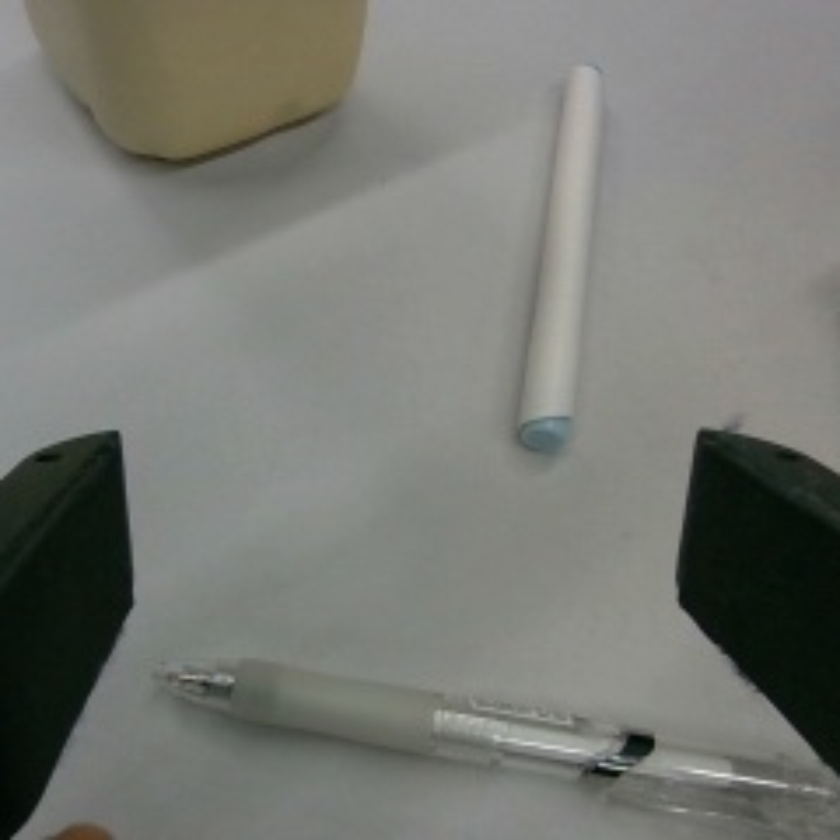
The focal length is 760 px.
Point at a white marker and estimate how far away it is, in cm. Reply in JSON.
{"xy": [551, 386], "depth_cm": 19.0}
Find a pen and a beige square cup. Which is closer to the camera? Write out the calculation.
Pen: pixel (785, 799), depth ≈ 14.6 cm
Beige square cup: pixel (194, 75), depth ≈ 19.4 cm
Depths: 14.6 < 19.4
Closer to the camera: pen
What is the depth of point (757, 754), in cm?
15.5
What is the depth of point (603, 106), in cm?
26.2
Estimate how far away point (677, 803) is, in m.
0.15
